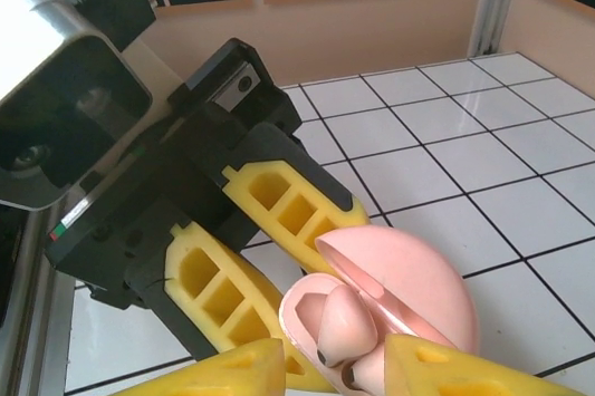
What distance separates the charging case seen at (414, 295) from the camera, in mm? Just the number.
98
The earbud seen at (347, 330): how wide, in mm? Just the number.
13
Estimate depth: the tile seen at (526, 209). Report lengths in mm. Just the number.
468
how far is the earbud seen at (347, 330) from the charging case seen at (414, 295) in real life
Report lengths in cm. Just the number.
1.7
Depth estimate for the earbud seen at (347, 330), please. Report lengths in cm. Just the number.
10.0
